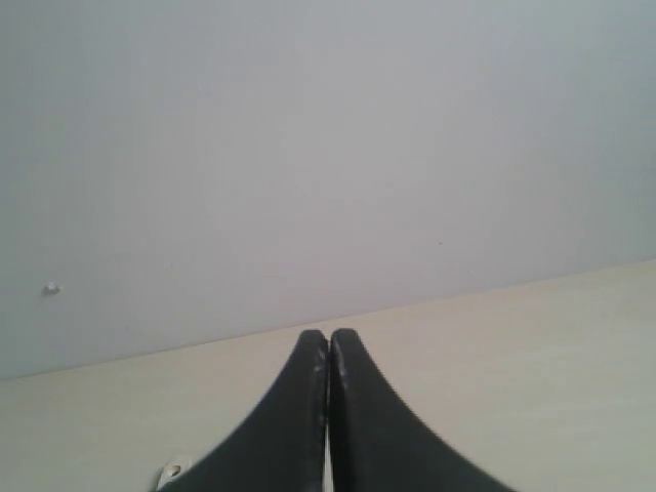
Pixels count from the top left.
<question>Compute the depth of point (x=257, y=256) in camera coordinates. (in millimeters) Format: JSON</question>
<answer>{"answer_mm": 704}</answer>
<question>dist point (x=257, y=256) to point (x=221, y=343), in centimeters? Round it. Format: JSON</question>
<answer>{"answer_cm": 14}</answer>
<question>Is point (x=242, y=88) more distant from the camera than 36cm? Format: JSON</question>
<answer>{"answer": true}</answer>
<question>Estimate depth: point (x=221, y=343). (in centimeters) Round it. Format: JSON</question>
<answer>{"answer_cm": 72}</answer>
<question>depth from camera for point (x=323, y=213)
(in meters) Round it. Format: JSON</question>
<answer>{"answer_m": 0.69}</answer>
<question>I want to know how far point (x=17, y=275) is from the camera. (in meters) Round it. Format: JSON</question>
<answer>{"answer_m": 0.72}</answer>
